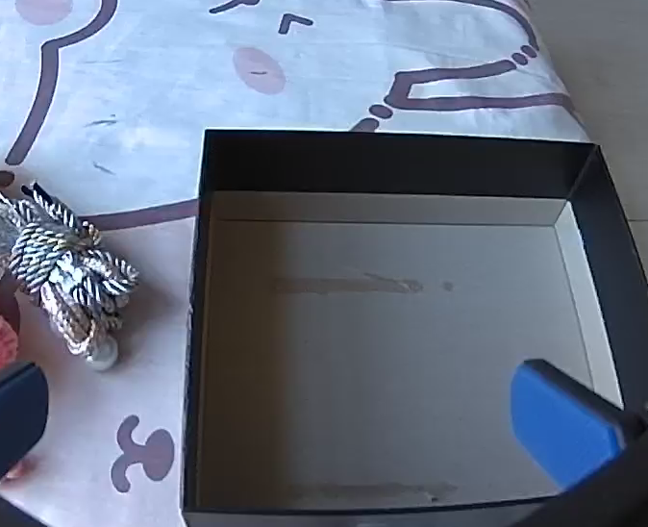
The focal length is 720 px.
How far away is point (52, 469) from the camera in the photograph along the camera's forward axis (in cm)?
29.7

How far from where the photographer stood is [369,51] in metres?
0.465

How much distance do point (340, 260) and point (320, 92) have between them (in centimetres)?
12.7

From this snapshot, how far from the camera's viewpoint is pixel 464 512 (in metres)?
0.243

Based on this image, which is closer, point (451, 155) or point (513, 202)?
point (451, 155)

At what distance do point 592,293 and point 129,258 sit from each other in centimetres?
23.7

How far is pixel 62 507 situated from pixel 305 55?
0.315 metres

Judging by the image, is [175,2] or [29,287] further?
[175,2]

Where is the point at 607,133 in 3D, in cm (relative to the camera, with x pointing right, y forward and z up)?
(29.2, 68.8, 12.8)

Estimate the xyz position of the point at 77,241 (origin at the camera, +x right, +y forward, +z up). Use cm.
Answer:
(-11.8, 32.9, 0.9)

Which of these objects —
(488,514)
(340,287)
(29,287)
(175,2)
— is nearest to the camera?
(488,514)

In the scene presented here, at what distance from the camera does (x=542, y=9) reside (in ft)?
2.606

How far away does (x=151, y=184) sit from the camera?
0.387m

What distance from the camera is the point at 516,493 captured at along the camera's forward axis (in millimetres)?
309

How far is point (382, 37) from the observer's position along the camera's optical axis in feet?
1.554

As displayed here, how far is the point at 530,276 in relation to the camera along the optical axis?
0.374 m

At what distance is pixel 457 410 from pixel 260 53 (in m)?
0.264

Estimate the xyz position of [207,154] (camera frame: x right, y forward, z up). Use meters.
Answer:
(-0.052, 0.316, 0.049)

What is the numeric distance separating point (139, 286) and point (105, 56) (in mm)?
182

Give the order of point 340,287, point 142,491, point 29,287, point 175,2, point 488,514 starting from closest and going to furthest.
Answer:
point 488,514 < point 142,491 < point 29,287 < point 340,287 < point 175,2

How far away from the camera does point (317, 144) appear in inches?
13.08

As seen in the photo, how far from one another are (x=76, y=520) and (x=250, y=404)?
9.5cm

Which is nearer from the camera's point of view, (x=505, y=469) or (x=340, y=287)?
(x=505, y=469)
